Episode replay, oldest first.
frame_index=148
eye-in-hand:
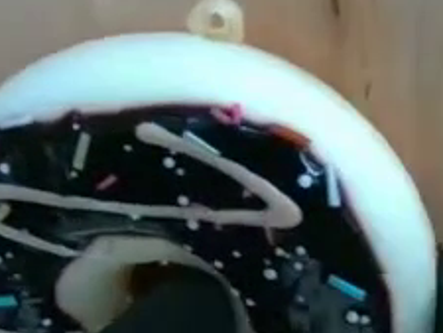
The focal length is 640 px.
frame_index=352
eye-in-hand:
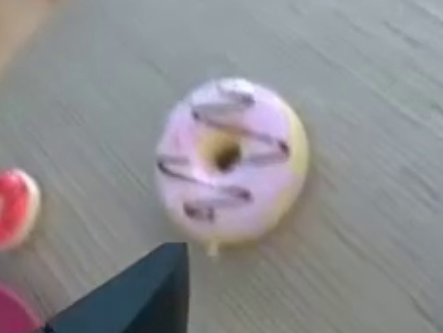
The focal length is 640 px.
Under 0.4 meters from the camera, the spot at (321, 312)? Yes.
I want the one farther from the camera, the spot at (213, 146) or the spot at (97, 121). The spot at (97, 121) is further.
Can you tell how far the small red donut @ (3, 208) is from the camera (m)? I'd say 0.389 meters.
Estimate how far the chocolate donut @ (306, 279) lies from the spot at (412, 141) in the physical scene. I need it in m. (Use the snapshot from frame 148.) I get 0.032 meters.
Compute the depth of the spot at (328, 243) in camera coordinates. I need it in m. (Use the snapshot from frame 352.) It's about 0.302 meters away.
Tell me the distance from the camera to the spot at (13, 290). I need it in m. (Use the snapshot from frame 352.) Roughly 0.385 meters from the viewpoint.
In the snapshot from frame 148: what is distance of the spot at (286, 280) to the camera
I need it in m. Around 0.085 meters.
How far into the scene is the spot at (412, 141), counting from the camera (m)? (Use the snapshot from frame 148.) I'd say 0.102 meters.
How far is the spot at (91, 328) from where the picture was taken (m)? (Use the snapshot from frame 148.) 0.097 meters, roughly.
